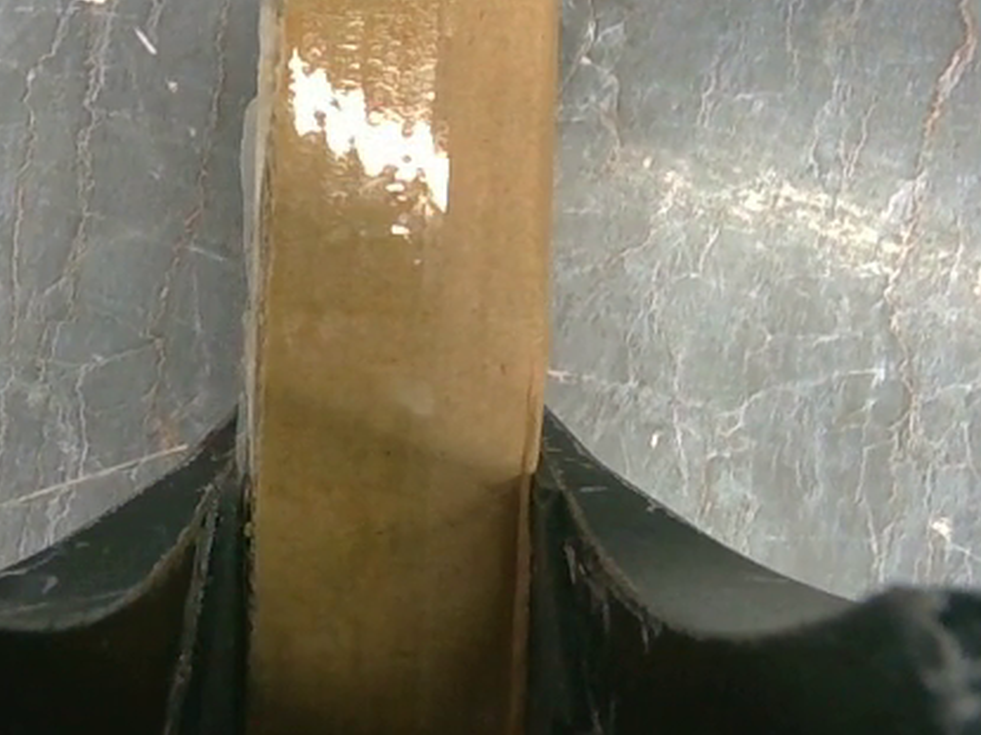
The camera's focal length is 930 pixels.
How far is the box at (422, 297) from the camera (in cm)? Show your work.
Real size ≈ 3.2 cm
Edges: (253, 292), (546, 302)
Size in the image = sqrt((546 - 253)^2 + (302 - 292)^2) = 293 px
Depth = focal length * real size / size in the image = 930 * 3.2 / 293 = 10.2 cm
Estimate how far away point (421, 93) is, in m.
0.10
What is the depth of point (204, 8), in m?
0.23
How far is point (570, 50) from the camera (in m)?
0.23
